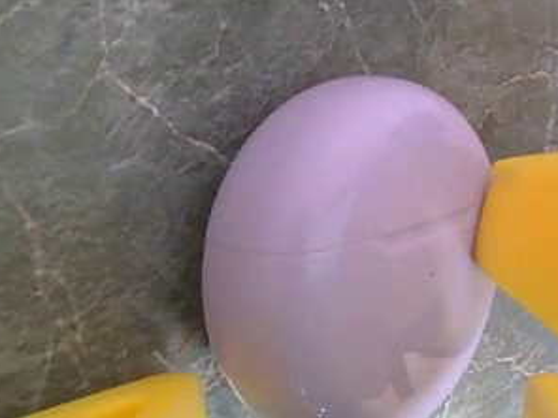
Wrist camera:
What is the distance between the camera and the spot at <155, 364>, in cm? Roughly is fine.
10 cm
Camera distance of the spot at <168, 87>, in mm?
92 mm
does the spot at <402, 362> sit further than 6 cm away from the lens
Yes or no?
yes
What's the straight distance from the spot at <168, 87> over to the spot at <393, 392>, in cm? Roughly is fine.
5 cm
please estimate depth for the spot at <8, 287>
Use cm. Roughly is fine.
8 cm
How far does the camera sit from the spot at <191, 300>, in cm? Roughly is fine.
10 cm
